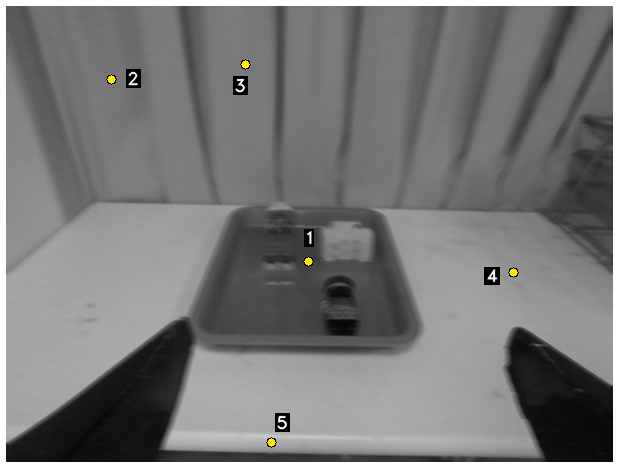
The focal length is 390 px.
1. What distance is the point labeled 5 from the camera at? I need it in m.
roughly 0.346 m
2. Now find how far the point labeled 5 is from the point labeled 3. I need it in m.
roughly 0.518 m
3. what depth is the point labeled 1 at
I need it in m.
roughly 0.594 m
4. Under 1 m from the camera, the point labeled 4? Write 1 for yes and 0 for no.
1
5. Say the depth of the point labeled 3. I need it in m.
roughly 0.600 m
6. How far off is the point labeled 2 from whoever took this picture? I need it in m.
roughly 0.627 m
